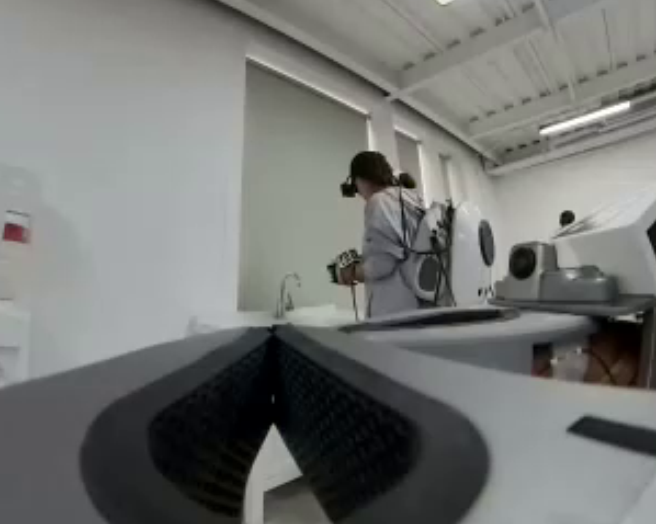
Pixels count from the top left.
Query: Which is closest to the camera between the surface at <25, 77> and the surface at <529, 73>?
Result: surface at <25, 77>
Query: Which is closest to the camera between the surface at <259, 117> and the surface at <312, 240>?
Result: surface at <259, 117>
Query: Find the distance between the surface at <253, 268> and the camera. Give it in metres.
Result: 1.95
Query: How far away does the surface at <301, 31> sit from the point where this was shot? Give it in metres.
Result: 1.95
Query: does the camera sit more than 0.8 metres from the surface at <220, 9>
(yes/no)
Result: Yes.
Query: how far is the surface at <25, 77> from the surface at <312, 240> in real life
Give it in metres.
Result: 1.96
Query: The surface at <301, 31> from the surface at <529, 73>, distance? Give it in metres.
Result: 2.63
